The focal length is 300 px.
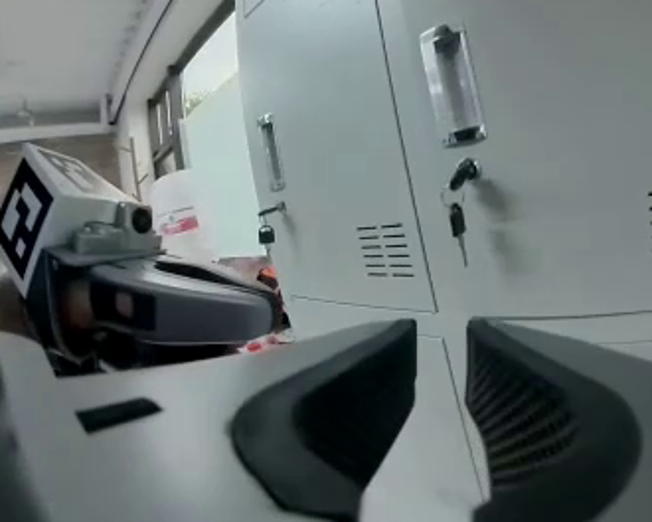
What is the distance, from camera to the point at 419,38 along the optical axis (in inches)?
8.45

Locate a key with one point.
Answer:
[461,188]

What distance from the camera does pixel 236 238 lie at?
7.722 ft

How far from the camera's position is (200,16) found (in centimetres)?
191.6

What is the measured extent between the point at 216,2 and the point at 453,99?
251.5cm

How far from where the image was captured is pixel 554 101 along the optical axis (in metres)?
0.15

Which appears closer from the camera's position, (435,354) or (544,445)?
(544,445)

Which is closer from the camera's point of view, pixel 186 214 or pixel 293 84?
pixel 293 84

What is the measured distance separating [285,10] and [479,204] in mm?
370

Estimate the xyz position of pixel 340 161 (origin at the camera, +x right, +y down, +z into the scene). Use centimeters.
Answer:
(1.3, -11.4, 33.8)

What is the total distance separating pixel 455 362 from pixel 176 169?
3.20 metres

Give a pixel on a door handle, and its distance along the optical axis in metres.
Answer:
(441,86), 0.215 metres

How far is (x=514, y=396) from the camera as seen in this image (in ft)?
0.28

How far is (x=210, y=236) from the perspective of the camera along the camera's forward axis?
1.44 meters

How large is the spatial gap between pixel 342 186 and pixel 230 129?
1.99 metres

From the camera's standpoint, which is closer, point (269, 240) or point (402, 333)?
point (402, 333)

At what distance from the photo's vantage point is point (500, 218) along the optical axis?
0.725 feet

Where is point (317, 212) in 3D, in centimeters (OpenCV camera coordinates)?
(-1.3, -6.2, 39.7)

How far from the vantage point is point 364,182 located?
1.055 feet
